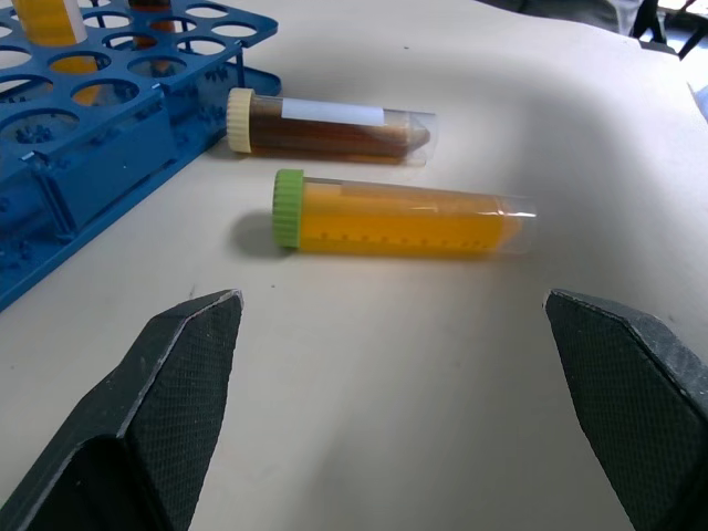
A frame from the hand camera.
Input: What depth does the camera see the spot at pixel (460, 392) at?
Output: 15.6 centimetres
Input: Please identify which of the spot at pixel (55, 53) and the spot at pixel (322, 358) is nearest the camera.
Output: the spot at pixel (322, 358)
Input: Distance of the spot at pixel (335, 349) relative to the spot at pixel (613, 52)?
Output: 47.8 centimetres
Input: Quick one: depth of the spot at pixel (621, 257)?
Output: 21.9 centimetres
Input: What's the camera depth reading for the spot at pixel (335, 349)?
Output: 16.5 centimetres
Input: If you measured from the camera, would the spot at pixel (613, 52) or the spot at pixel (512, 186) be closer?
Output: the spot at pixel (512, 186)
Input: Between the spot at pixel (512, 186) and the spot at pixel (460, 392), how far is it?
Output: 14.6 centimetres
